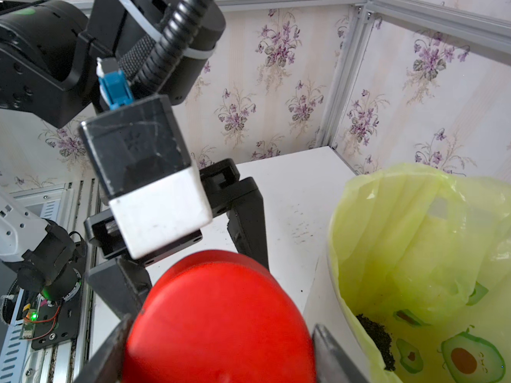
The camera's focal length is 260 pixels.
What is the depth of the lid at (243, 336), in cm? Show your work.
True size ≈ 5.9 cm
Edge pixels: (128, 336), (310, 336)
Size in the image = 310 - 128 = 182 px
Depth = focal length * true size / size in the image = 260 * 5.9 / 182 = 8.4 cm
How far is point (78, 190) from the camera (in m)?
0.704
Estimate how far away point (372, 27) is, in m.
0.647
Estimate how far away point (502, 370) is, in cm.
28.1
